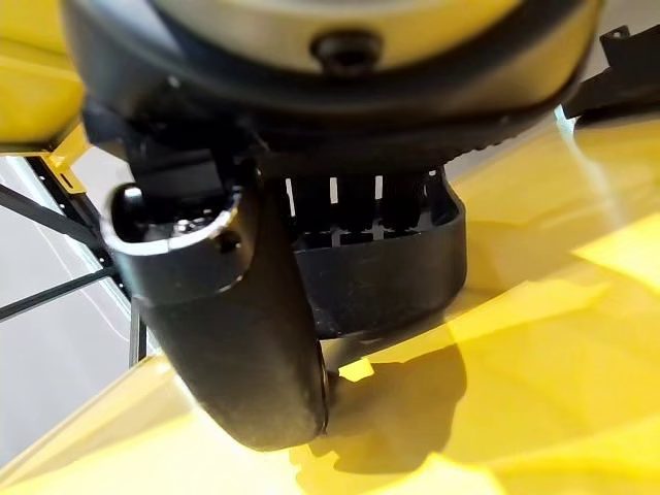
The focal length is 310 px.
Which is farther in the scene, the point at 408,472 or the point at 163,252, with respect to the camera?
the point at 408,472

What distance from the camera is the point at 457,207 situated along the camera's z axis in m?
0.120

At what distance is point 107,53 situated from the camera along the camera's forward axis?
4.5cm

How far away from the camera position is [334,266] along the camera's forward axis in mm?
102

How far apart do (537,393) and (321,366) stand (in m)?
0.051

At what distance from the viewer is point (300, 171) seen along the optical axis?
0.067m

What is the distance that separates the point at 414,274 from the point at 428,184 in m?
0.038

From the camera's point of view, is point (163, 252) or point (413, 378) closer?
point (163, 252)

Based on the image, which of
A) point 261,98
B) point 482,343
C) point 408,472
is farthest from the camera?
point 482,343

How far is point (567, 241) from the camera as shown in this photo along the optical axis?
0.119 m

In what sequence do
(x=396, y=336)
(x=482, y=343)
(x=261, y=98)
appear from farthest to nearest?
(x=396, y=336) → (x=482, y=343) → (x=261, y=98)

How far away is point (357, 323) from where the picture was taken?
0.369 ft

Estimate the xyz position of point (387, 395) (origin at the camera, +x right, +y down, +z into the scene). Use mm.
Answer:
(18, 43, 99)

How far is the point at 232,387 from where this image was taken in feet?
0.219

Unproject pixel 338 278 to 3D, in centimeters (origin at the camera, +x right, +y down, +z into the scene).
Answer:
(0.3, 0.7, 10.4)

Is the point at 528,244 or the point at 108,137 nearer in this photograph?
the point at 108,137

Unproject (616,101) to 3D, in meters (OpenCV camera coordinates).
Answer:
(0.184, -0.101, 0.200)

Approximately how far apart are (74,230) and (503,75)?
73.9 centimetres

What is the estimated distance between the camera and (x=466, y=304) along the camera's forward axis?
11.8 centimetres

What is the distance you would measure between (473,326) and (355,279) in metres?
0.043

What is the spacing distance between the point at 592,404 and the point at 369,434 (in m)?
0.053

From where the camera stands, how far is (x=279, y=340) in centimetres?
6.4

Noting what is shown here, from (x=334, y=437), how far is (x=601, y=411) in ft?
0.220
